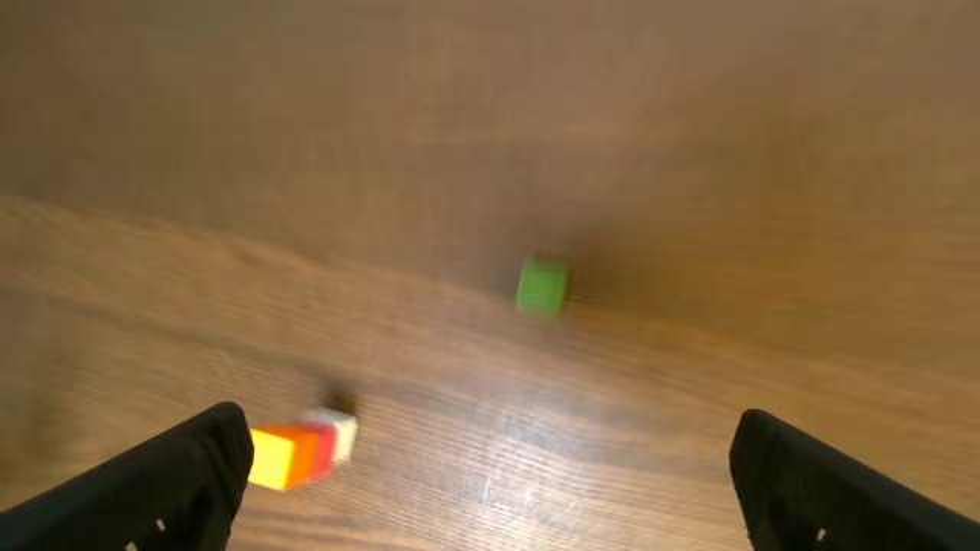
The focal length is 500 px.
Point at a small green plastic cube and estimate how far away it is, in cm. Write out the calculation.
Position in the image: (542, 285)
Edge pixels: (538, 311), (547, 263)
Size in the image = sqrt((547 - 538)^2 + (311 - 263)^2) = 49 px
Physical size ≈ 3.0 cm
Depth = focal length * physical size / size in the image = 500 * 3.0 / 49 = 30.6 cm
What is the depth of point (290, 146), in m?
0.38
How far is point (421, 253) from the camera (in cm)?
34.7
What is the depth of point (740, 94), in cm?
32.4
